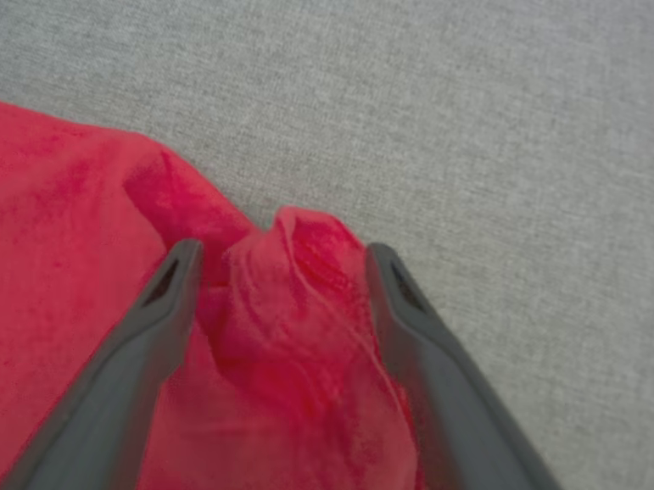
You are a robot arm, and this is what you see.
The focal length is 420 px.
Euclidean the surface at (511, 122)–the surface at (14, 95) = 159 mm
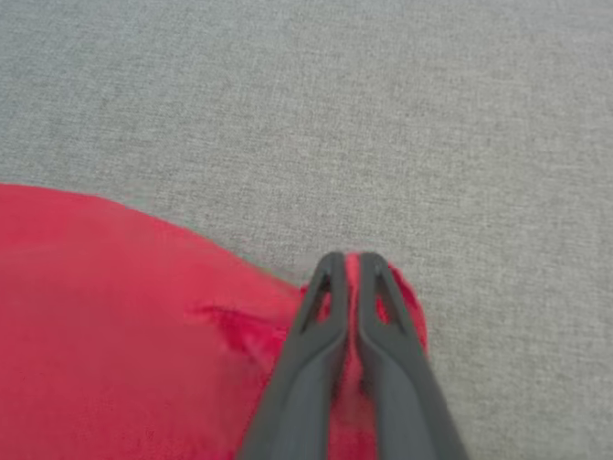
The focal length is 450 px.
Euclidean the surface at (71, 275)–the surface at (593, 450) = 182 mm
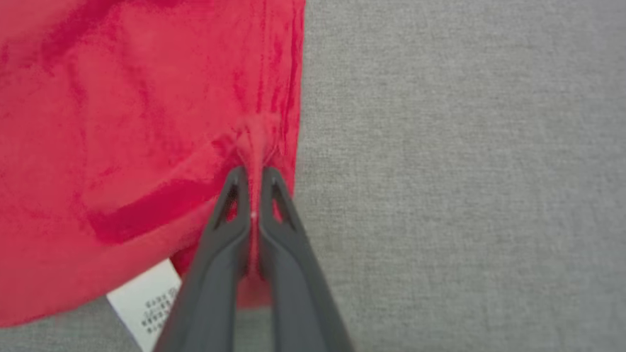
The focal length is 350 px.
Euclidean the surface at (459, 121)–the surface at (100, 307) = 187 mm
